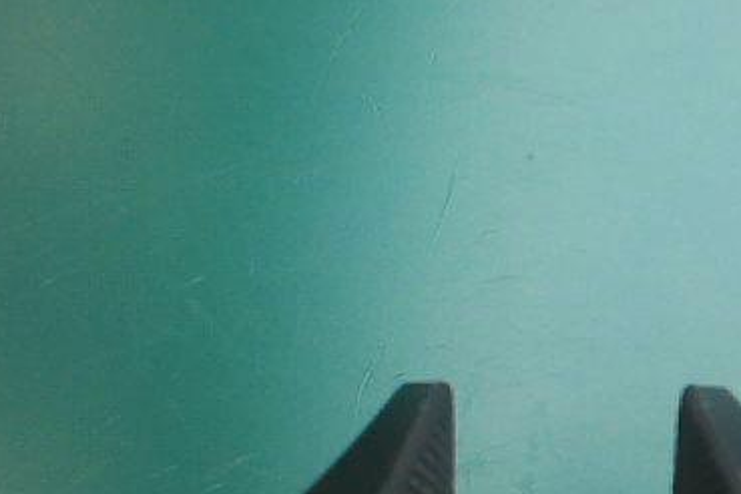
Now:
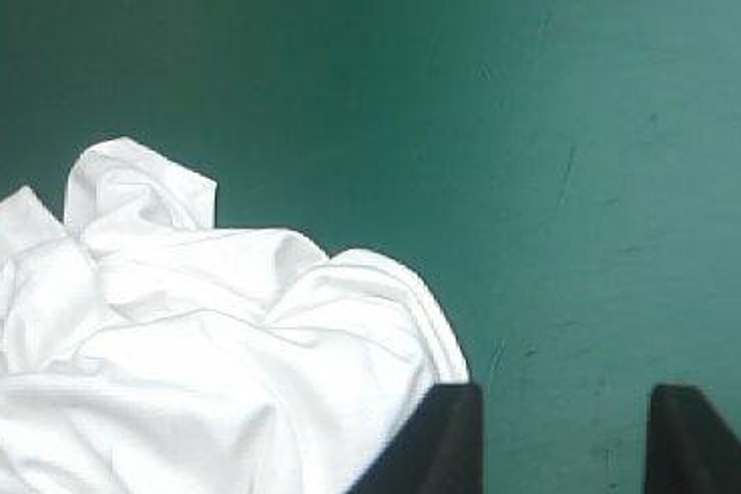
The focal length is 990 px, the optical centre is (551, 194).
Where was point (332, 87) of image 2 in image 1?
[221, 111]
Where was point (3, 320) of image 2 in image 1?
out of view
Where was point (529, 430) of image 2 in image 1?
hidden
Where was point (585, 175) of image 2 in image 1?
[465, 208]
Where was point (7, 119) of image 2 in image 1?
out of view
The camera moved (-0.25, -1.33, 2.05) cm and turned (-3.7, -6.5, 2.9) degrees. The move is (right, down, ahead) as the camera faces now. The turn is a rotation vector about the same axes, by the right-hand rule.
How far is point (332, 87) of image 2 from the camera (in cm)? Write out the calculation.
Same point in image 1: (221, 111)
Lens distortion: small
Without the rotation = (221, 111) rotated by (3.7, 6.5, -2.9) degrees = (335, 63)
Disparity in y = 63 - 87 = -24 px
Pixels from centre = 63 - 194 = -131 px
Depth = (focal length * move down - pixels from centre * move ahead) / disparity = (990 * (-1.33) - (-131) * 2.05) / (-24) = (-1316.7 - (-268.55)) / (-24) = -1048.15 / (-24) = 43.7 cm
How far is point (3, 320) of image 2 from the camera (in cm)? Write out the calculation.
Same point in image 1: out of view, so can't triangulate
Depth ~ 41.1 cm
